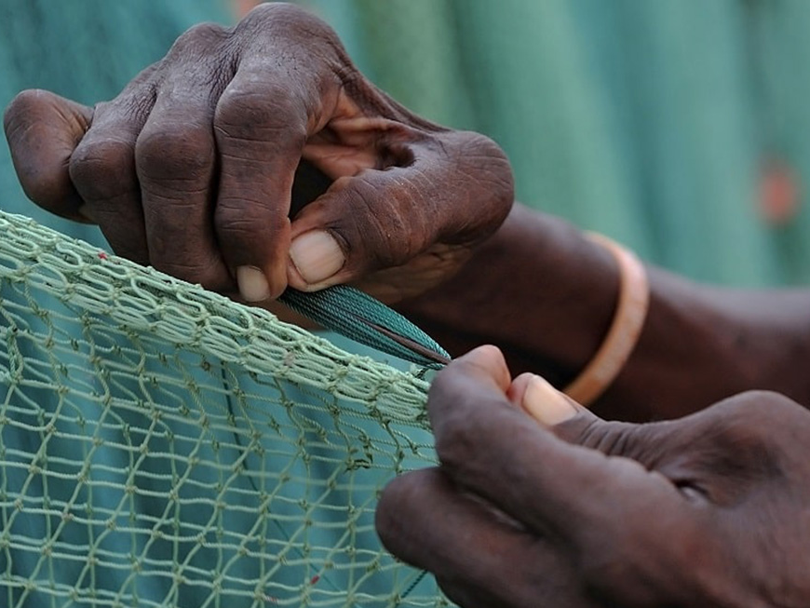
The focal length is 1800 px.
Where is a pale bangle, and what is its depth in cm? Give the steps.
Position in the image: (619, 326)
Edges: (587, 404), (634, 255)
Size in pixels = √((634 − 587)² + (404 − 255)²) = 156 px
True size ≈ 5.5 cm
Distance = focal length × true size / size in pixels = 1800 × 5.5 / 156 = 63.5 cm
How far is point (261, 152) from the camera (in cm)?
42.8
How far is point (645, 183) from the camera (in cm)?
89.1
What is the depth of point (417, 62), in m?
0.678
